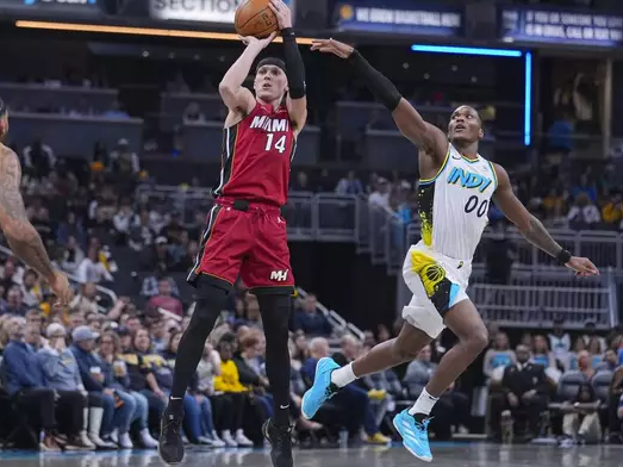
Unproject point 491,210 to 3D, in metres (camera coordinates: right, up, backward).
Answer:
(3.24, 0.42, -24.59)

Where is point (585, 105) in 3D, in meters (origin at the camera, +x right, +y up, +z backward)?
(6.79, 3.17, -33.90)

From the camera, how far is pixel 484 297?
72.9ft

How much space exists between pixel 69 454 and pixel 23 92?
14989mm

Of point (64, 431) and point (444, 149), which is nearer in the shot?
point (444, 149)

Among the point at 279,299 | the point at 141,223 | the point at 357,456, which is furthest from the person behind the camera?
the point at 141,223

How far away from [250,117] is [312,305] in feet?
39.8

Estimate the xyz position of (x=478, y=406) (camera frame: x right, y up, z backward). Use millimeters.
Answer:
(2312, -2403, -18931)

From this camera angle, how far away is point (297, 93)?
8.44 m

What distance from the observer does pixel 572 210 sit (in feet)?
85.9

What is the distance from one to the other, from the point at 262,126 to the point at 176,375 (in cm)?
161

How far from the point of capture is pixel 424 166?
374 inches

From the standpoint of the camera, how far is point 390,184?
26.0 meters

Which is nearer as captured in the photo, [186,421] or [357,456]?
[357,456]

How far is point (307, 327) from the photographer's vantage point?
1991cm

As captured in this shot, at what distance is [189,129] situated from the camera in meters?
27.2

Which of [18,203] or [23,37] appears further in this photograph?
[23,37]

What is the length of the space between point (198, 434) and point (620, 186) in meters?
16.5

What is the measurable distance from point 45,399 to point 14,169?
805cm

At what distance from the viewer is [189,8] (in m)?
24.3

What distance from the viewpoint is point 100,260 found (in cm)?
2132

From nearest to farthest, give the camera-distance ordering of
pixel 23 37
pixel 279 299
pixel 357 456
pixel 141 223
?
pixel 279 299 < pixel 357 456 < pixel 141 223 < pixel 23 37

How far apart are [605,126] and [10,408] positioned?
2202cm
